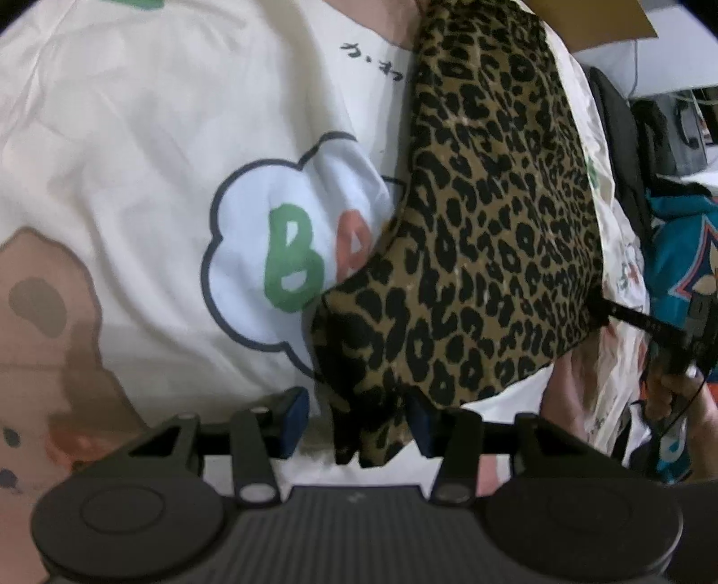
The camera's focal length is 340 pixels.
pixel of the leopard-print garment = (485, 215)
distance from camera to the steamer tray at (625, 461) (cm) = not in view
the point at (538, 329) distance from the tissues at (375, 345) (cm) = can't see any tissues
